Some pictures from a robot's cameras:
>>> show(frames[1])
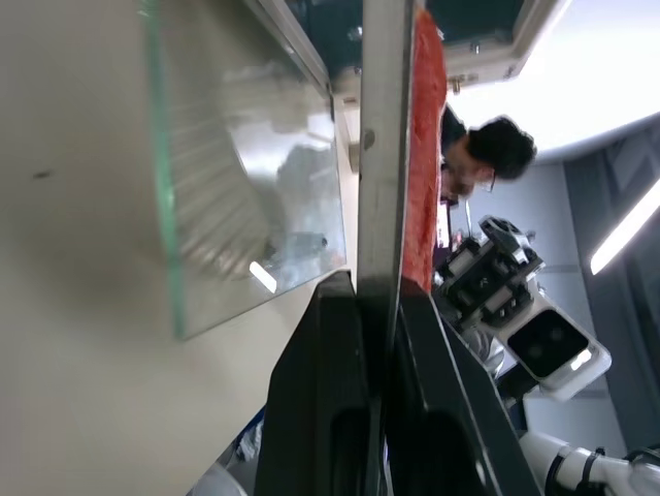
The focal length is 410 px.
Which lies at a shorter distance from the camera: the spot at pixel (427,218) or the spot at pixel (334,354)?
The spot at pixel (334,354)
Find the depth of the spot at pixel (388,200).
2.6 inches
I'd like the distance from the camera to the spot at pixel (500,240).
11.1 inches
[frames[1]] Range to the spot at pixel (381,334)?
2.7 inches
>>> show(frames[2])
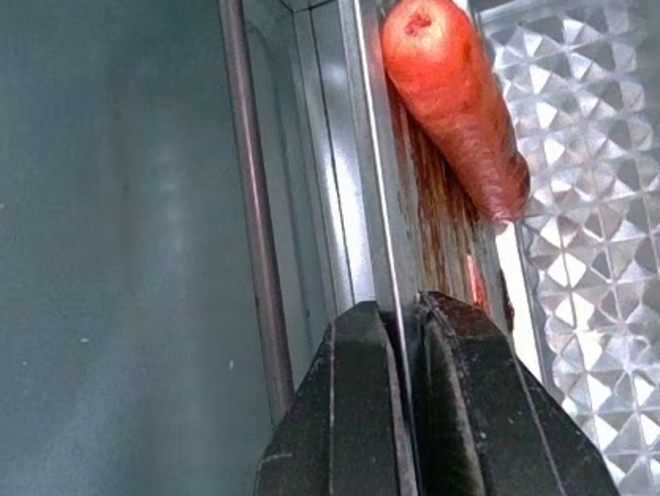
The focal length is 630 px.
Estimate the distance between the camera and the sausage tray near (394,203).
3.8 inches
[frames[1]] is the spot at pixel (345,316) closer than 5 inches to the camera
Yes
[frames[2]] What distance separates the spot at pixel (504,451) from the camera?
2.5 inches
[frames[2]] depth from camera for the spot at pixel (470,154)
5.3 inches
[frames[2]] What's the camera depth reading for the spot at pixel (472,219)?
6.6 inches
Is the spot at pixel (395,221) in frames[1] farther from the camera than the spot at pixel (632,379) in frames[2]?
No
